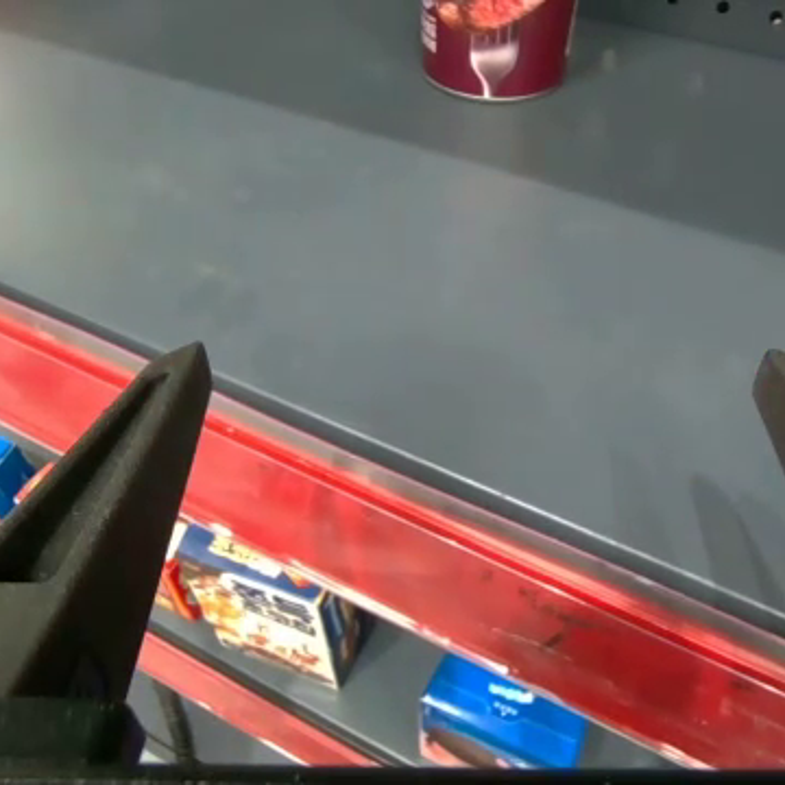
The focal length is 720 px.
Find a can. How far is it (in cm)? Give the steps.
Pixel: (496, 42)
Opposite edges: (424, 51), (568, 51)
Span in the image = 568 - 424 = 144 px
Actual span: about 6.2 cm
Depth = focal length * actual span / span in the image = 720 * 6.2 / 144 = 31.0 cm
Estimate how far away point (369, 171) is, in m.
0.265
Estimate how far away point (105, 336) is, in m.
0.207
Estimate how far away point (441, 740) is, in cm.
43.6
